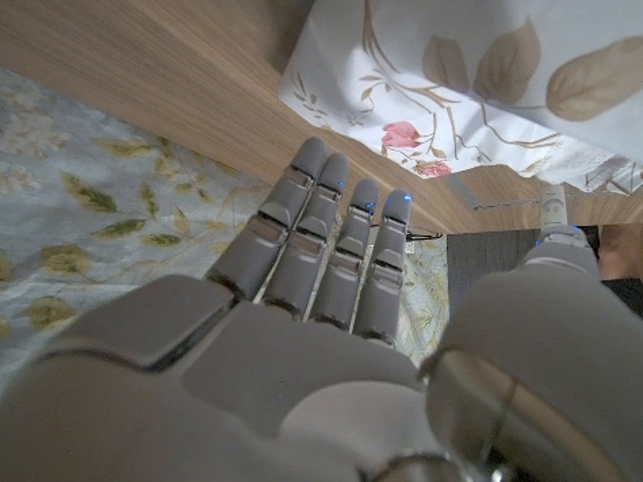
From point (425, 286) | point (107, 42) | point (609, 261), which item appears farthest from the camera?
point (609, 261)

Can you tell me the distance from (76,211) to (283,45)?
0.816 ft

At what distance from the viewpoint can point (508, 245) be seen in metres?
1.679

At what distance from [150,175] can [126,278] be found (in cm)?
10.9

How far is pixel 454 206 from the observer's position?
0.538 m

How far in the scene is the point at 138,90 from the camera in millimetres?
299

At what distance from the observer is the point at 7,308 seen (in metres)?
0.277

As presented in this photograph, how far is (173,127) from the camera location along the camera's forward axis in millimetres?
359

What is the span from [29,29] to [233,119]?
0.147m

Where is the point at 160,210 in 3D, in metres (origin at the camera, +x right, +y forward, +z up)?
(-0.179, 0.364, 0.031)

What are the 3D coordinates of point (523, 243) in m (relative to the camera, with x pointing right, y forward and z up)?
(1.194, 1.654, -0.011)

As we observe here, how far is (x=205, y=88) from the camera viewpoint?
28.4cm

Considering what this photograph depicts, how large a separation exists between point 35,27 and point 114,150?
11.8 cm

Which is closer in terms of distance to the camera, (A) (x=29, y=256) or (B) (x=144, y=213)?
(A) (x=29, y=256)

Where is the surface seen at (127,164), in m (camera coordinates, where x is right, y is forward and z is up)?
(-0.205, 0.352, 0.075)

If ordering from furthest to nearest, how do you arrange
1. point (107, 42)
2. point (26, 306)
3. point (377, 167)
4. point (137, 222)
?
point (377, 167), point (137, 222), point (26, 306), point (107, 42)

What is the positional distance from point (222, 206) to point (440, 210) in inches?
15.56

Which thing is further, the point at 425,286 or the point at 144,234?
the point at 425,286

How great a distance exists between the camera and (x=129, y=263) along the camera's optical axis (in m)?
0.335

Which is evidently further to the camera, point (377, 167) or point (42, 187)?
point (377, 167)

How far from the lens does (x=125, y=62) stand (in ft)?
0.865

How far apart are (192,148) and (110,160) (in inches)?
3.57

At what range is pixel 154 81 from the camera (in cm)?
28.4
